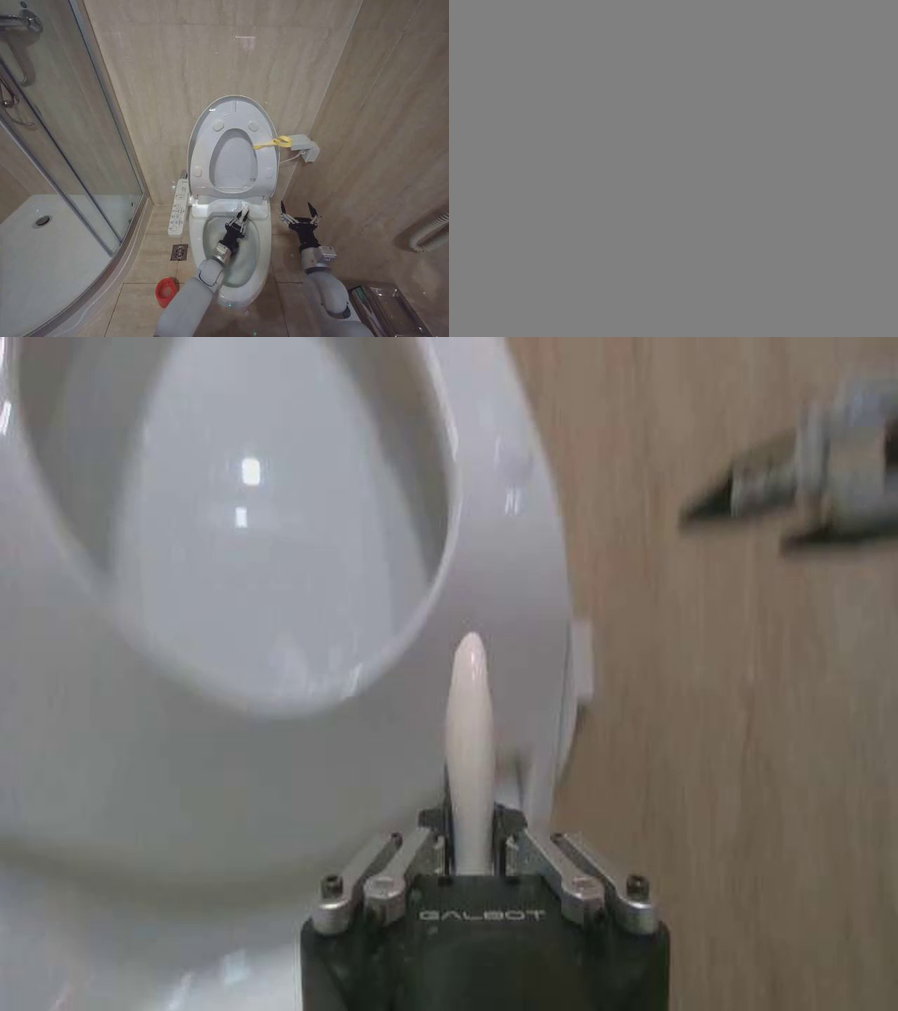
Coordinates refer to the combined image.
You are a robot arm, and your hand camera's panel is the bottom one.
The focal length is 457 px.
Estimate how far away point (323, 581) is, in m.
0.298
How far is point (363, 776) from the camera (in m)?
0.236
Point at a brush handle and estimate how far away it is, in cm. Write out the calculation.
Pixel: (469, 744)
Endpoints: (445, 755), (494, 752)
Span in pixels = √((494 − 445)² + (755 − 752)²) = 49 px
True span ≈ 1.9 cm
Distance = focal length × true span ÷ span in pixels = 457 × 1.9 ÷ 49 = 17.7 cm
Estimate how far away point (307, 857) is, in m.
0.240
